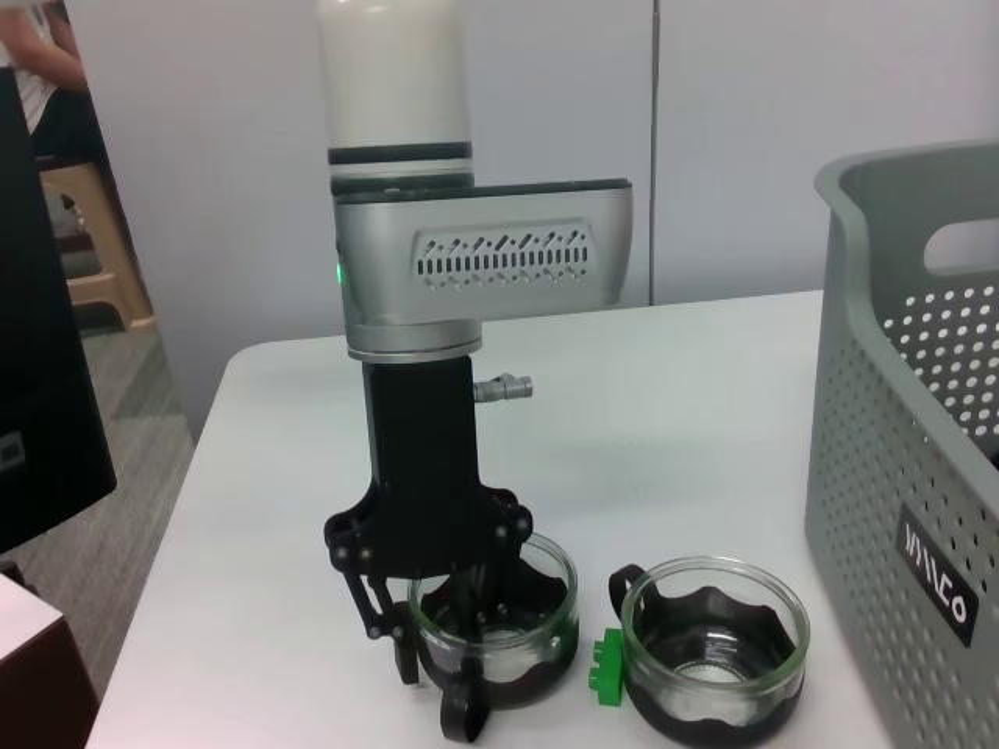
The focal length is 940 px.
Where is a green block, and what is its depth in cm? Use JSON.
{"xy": [609, 654], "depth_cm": 41.8}
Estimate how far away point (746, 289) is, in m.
0.751
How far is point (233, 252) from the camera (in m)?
0.710
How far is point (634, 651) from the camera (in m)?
0.378
